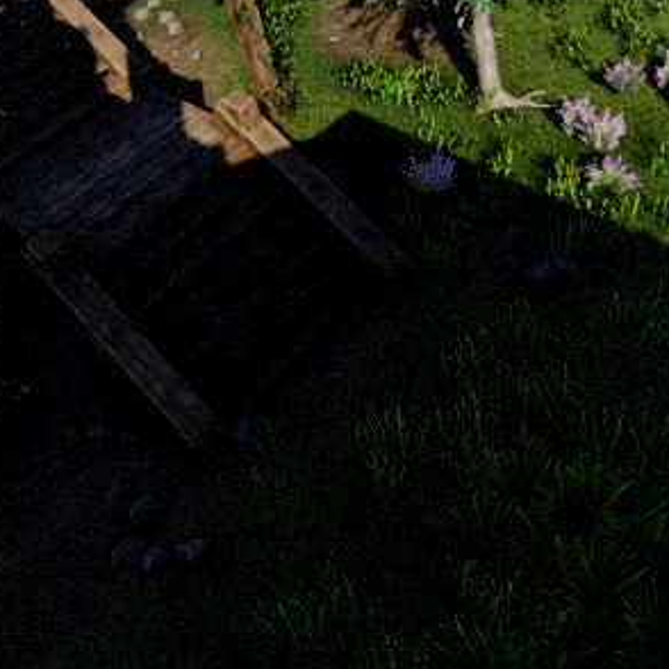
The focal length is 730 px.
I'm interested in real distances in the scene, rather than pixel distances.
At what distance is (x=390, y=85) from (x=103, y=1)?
27.7 feet

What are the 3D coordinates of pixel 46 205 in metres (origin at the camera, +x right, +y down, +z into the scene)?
(-3.82, -1.73, 9.19)

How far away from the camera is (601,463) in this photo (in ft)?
20.4

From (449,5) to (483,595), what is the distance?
36.7ft

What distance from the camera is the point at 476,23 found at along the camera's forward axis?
1021 centimetres

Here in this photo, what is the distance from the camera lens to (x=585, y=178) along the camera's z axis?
9.90 m

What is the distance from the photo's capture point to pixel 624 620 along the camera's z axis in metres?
5.46

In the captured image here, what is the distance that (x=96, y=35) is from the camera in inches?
413

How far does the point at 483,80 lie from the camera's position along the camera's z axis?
1101 centimetres

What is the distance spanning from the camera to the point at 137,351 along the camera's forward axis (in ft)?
26.3

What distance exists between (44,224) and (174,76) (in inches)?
199

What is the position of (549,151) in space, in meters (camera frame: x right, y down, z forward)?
(3.08, -2.72, 10.47)

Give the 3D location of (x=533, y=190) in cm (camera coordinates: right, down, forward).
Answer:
(263, -201, 977)

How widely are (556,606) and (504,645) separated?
0.63 metres

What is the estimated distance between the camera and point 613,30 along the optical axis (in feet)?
39.0

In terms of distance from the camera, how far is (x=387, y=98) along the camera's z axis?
10919mm

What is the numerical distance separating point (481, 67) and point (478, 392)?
5.97 metres
